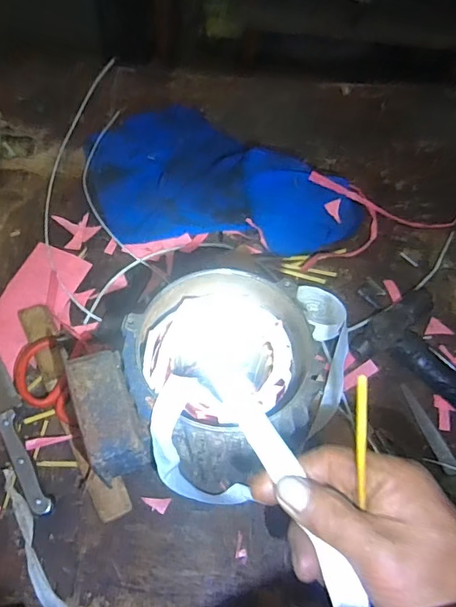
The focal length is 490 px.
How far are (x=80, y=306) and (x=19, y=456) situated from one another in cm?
18.3

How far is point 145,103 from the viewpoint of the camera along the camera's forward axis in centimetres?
71.2

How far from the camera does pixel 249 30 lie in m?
1.392

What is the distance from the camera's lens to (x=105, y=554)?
43.7cm

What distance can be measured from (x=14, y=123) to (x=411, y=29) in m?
1.032

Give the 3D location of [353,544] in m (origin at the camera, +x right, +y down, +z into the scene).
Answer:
(0.063, 0.120, 0.239)

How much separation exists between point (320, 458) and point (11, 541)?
0.326 m

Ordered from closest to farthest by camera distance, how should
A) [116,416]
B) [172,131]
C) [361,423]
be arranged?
[361,423] → [116,416] → [172,131]

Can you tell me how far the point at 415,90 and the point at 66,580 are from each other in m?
0.797

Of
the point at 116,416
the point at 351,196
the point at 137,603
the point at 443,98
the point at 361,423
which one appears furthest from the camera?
the point at 443,98

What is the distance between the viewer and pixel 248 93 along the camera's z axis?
0.778 meters

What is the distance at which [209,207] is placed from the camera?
2.066 ft

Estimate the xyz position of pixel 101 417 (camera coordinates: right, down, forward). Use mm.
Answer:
(-101, 91, 379)

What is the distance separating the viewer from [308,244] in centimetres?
61.2

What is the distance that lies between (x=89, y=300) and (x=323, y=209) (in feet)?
0.994

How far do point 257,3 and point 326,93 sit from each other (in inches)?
28.87

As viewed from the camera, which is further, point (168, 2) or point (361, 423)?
point (168, 2)

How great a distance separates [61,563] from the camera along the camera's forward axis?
42.8 centimetres

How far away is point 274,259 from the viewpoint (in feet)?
2.009

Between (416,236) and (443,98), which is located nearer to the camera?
(416,236)

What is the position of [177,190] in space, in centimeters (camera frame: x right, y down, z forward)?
(-6.6, -14.4, 64.4)

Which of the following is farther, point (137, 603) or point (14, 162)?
point (14, 162)

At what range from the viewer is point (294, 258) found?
2.013 ft
